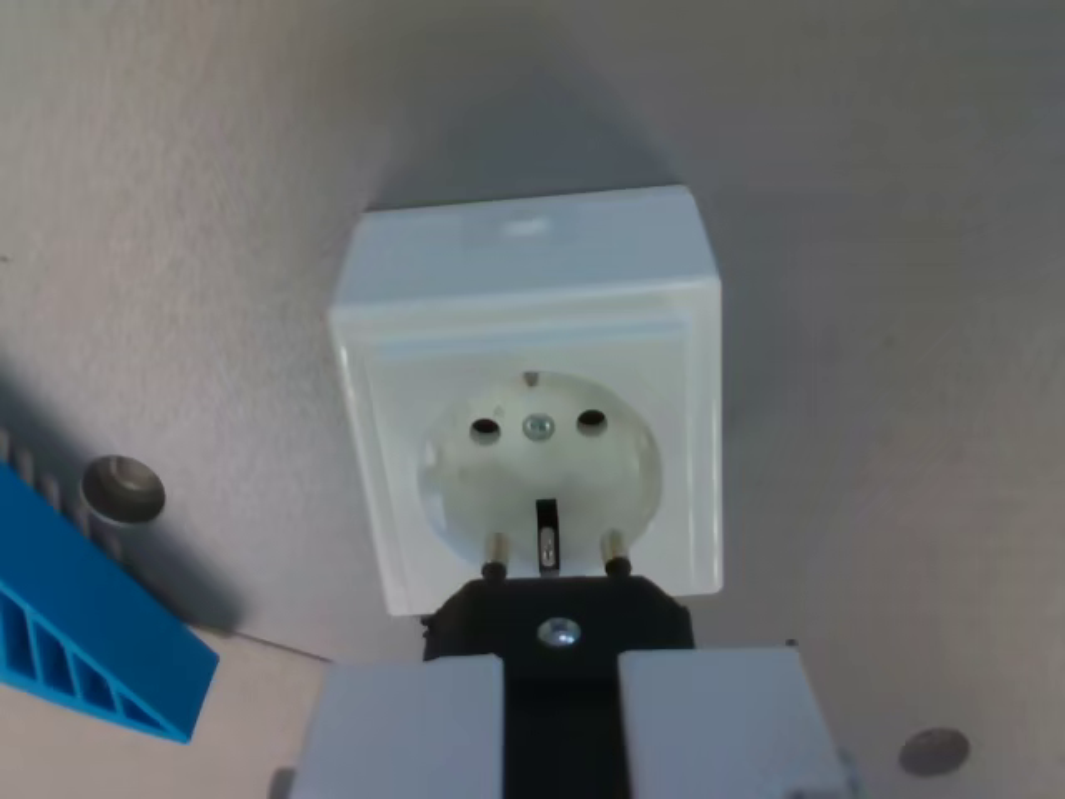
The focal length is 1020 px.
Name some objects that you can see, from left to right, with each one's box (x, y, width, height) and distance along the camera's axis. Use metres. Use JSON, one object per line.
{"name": "blue plastic part", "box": [0, 463, 218, 279], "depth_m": 0.207}
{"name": "white power socket", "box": [329, 186, 393, 428], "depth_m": 0.155}

